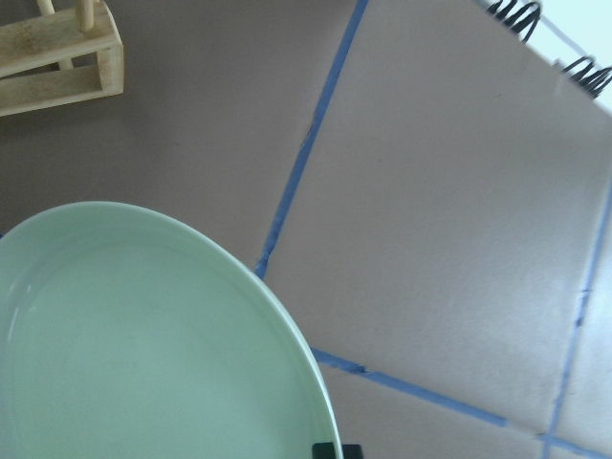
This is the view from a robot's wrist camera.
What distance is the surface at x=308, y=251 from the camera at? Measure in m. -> Around 0.404 m
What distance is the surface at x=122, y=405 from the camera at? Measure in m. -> Around 0.192 m
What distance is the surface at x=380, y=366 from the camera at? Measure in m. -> Around 0.430 m
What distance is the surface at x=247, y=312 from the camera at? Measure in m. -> Around 0.179 m
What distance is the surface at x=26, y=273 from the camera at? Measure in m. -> Around 0.194 m
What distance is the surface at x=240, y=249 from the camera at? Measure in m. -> Around 0.378 m
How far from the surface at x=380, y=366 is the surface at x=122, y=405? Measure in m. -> Around 0.288 m
